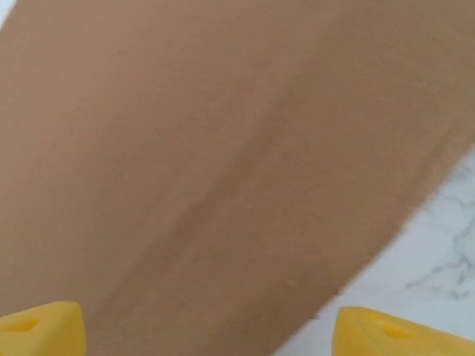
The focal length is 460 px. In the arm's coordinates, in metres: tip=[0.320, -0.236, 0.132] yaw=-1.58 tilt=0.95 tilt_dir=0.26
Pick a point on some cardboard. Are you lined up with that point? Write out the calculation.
Cardboard: at (219, 100)
Where the gripper would land if it went straight down: (259, 341)
Offset right in the picture ~ -0.006 m
Offset up in the picture ~ 0.069 m
Picture right, in the arm's axes = (cos(yaw), sin(yaw)) = (cos(-1.58), sin(-1.58)) = (-0.009, -1.000)
Picture up, in the arm's axes = (-sin(yaw), cos(yaw)) = (1.000, -0.009)
Move = offset right * picture right + offset up * picture up = -0.006 * (-0.009, -1.000) + 0.069 * (1.000, -0.009) = (0.069, 0.005) m
Target = tip + move = (0.320, -0.236) + (0.069, 0.005) = (0.389, -0.231) m
Distance to move = sqrt(0.069**2 + 0.005**2) = 0.069 m
Lined up (within 0.02 m)? 0.069 >= 0.02, so no
